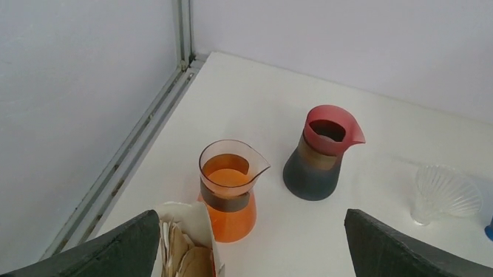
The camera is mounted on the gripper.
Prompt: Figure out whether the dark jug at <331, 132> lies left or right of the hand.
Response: right

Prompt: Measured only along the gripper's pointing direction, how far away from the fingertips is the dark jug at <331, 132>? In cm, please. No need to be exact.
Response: 26

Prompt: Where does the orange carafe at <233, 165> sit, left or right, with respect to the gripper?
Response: left

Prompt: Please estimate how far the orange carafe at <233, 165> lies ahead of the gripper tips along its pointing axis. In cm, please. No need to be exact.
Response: 19

